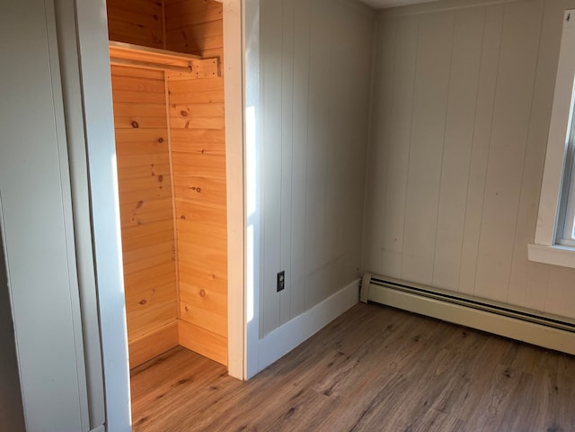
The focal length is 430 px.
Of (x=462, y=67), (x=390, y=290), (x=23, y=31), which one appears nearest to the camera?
(x=23, y=31)

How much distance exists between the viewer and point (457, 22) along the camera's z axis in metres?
2.63

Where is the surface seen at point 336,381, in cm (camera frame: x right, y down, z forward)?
(26, 86, 228)

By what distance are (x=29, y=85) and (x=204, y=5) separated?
1132 millimetres

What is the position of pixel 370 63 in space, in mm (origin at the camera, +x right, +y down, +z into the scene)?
(563, -1032, 2941)

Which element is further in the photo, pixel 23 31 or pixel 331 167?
pixel 331 167

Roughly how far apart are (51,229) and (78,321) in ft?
1.11

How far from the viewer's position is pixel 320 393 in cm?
217

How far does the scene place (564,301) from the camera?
2.54 meters

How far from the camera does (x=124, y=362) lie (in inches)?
64.9

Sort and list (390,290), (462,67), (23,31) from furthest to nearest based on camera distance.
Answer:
(390,290) > (462,67) > (23,31)

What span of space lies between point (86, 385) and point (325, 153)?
1738mm

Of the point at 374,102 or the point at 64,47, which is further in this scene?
the point at 374,102

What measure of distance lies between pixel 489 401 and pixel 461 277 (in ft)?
3.05

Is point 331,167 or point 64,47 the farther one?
point 331,167

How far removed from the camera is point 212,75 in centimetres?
213

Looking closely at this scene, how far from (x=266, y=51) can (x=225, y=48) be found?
20 cm

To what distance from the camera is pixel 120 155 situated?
2.19m

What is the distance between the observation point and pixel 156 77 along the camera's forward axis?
2311 mm

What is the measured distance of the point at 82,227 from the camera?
1446mm

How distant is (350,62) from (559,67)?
114 centimetres

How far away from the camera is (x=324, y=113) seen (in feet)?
8.41

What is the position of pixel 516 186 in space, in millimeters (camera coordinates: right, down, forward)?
(1353, -173, 2568)
